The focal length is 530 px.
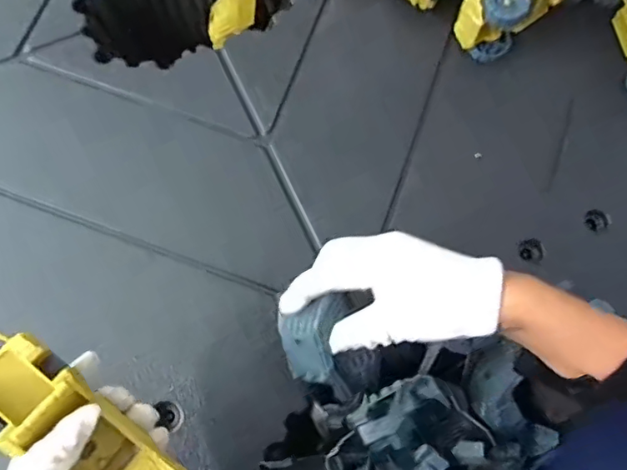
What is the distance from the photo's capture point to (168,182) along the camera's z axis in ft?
1.60

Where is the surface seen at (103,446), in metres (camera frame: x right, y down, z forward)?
(-0.132, 0.132, 0.311)

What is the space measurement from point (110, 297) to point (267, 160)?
0.19 meters

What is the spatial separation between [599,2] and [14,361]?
606 millimetres

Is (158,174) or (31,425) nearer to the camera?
(31,425)

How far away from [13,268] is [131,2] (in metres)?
0.32

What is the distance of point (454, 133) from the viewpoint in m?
0.51

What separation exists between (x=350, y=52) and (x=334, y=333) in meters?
0.30

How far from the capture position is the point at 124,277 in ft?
1.48

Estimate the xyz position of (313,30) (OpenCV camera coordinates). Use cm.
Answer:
(-0.4, -19.9, 54.7)

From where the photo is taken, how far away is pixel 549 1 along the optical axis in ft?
1.76

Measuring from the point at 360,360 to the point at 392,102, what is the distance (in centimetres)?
26.0

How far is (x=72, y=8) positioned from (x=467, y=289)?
0.46 m

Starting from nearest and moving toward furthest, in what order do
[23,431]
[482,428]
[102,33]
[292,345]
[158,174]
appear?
1. [23,431]
2. [292,345]
3. [482,428]
4. [158,174]
5. [102,33]

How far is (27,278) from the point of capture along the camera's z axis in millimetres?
444

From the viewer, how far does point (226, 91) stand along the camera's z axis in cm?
52.4

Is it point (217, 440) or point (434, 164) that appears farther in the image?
point (434, 164)

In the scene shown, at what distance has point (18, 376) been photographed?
0.27 meters

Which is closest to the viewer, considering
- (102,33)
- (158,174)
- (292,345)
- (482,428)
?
(292,345)

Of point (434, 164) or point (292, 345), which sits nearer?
point (292, 345)

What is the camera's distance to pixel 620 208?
507mm

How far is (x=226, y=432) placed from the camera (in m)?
0.42

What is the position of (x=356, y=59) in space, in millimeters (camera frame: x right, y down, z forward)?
(39, -169, 542)
